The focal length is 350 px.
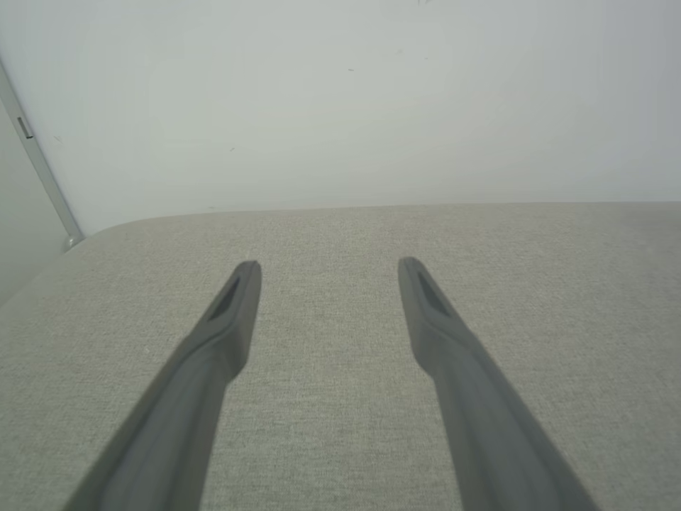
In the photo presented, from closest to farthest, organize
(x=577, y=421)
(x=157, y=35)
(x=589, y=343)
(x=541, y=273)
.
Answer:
(x=577, y=421), (x=589, y=343), (x=541, y=273), (x=157, y=35)

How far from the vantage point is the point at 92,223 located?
70.1 centimetres

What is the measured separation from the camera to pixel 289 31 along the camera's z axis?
1.668ft

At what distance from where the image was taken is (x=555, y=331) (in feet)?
0.859

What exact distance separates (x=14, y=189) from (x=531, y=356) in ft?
2.510

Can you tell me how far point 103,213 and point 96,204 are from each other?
0.075 ft

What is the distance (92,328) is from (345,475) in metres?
0.243

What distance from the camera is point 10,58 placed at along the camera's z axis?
20.65 inches

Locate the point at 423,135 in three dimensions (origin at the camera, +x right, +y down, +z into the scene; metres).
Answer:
(0.141, -0.205, 0.588)

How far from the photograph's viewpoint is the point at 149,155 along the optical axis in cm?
61.9

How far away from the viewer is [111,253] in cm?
40.6

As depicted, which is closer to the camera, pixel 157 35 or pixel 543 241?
pixel 543 241

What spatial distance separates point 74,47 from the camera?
0.519 metres

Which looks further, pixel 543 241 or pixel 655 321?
pixel 543 241

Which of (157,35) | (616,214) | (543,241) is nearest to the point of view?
(543,241)

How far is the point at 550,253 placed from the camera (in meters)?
0.347

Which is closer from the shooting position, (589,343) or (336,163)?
(589,343)

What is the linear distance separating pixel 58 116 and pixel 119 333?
0.516 m

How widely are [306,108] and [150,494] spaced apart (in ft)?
1.924

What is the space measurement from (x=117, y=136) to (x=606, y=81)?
2.716 feet

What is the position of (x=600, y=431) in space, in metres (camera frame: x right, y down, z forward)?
(0.155, 0.105, 0.202)

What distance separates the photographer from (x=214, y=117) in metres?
0.579

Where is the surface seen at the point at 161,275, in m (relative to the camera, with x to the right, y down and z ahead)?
(-0.181, 0.020, 0.352)
